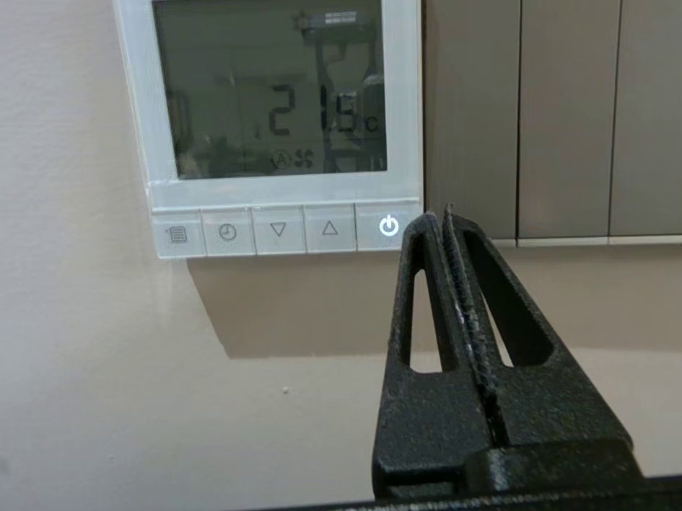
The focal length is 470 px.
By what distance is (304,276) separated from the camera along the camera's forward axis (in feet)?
0.56

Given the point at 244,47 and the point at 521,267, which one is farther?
the point at 521,267

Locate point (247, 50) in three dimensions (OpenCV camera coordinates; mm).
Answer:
(-27, -60, 136)

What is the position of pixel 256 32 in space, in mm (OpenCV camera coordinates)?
(-24, -64, 134)

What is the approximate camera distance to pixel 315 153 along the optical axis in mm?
143

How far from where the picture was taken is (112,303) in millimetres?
177

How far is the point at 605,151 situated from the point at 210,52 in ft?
0.40

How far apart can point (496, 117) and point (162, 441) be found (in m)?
0.18

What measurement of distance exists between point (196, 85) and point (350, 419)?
133 mm

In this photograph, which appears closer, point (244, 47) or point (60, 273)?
point (244, 47)

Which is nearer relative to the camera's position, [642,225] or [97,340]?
[642,225]

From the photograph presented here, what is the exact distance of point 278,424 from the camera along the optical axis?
18.8 centimetres

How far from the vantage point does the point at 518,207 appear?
0.14 meters

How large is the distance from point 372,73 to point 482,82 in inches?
1.33

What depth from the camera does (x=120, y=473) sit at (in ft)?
0.64

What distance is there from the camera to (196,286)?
0.570 feet

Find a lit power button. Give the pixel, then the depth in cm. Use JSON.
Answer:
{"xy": [389, 227], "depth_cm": 14.7}

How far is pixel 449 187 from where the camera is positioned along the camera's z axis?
14.6cm
